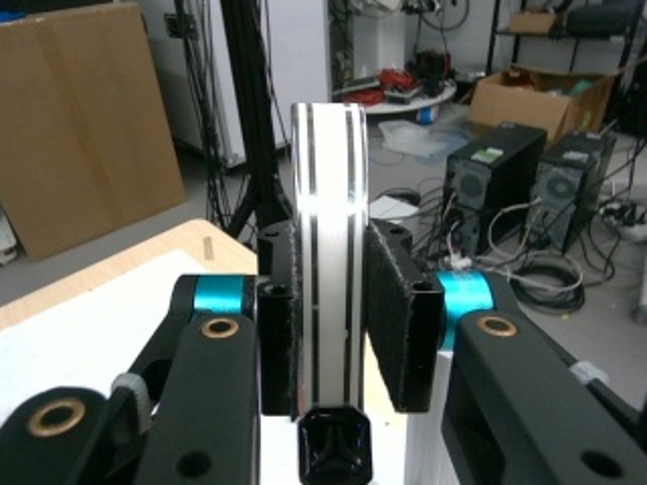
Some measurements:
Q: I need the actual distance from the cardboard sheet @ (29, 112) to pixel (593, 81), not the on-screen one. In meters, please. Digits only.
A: 2.47
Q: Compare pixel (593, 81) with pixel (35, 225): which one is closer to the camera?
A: pixel (35, 225)
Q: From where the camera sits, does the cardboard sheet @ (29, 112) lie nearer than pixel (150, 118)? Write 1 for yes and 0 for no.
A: 1
